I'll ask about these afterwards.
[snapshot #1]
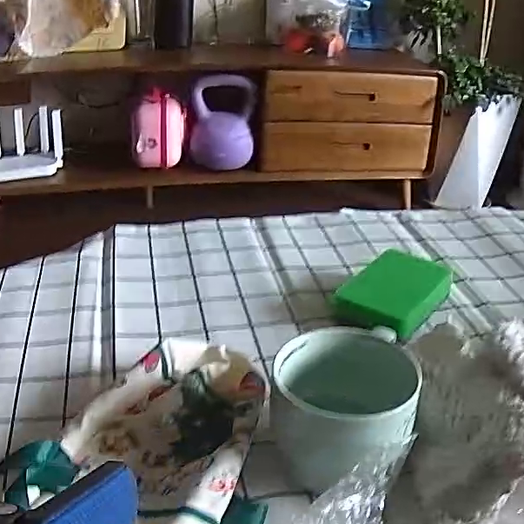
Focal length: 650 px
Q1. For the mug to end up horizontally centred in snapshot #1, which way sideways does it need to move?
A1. Left.

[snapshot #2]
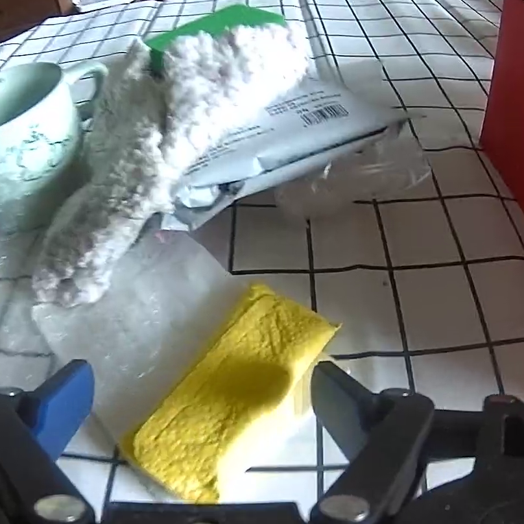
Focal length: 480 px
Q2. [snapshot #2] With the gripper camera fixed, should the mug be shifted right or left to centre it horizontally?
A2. Right.

